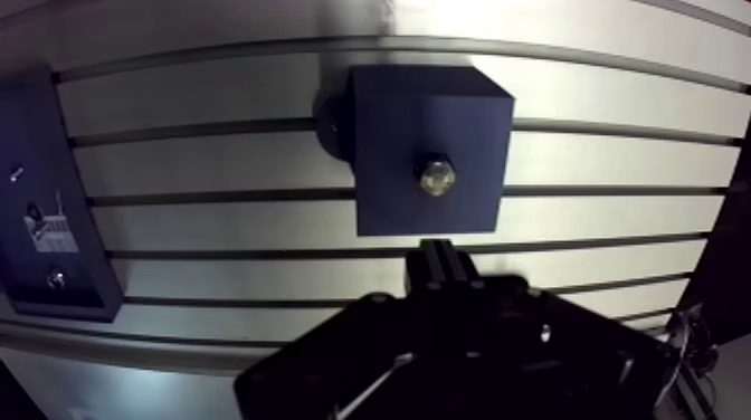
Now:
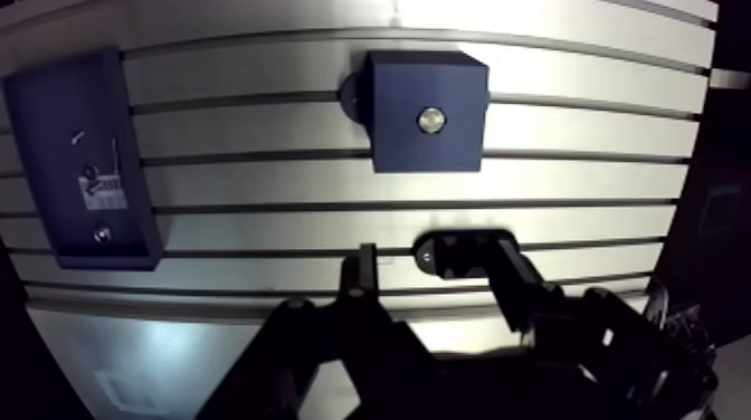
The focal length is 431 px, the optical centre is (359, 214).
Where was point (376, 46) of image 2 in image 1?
[360, 60]
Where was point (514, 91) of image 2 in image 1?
[535, 115]
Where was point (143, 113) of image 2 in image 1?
[86, 145]
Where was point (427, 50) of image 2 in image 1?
[429, 66]
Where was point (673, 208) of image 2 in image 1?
[704, 242]
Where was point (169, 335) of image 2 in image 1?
[141, 382]
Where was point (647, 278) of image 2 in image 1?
[668, 315]
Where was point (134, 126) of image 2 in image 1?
[77, 161]
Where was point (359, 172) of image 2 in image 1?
[340, 215]
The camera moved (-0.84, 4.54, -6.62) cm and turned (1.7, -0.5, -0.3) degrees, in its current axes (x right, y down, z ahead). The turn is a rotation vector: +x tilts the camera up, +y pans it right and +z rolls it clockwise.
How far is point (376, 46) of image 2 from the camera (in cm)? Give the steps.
Same point in image 1: (360, 60)
Lens distortion: too large to triangulate
Estimated depth ≈ 31.1 cm
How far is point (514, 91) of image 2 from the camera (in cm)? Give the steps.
Same point in image 1: (535, 115)
Lens distortion: too large to triangulate
Estimated depth ≈ 32.8 cm
